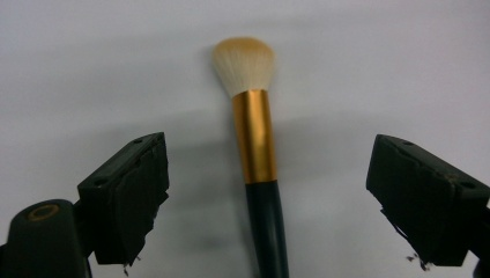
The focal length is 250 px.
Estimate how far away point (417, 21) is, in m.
0.16
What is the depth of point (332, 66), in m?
0.15
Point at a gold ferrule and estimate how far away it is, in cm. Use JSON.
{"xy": [251, 101], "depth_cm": 12.7}
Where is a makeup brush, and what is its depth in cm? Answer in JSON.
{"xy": [242, 55], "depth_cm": 12.5}
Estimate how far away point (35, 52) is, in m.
0.14
